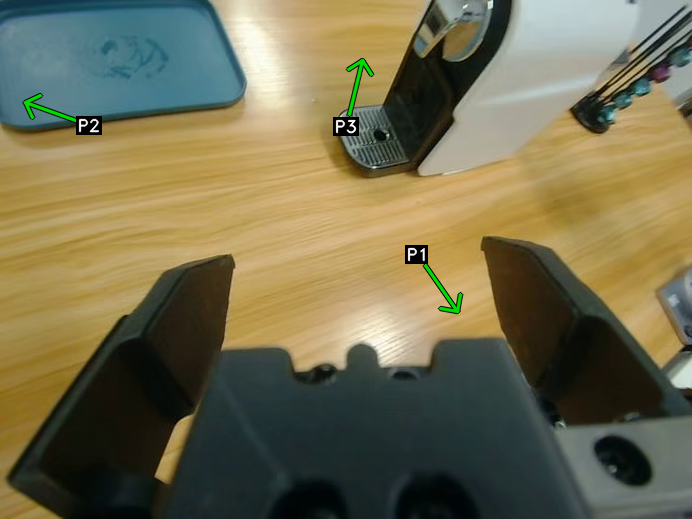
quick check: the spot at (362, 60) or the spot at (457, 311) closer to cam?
the spot at (457, 311)

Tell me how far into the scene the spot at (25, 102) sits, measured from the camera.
29.2 centimeters

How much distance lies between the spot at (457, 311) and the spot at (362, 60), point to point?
37.2 centimeters

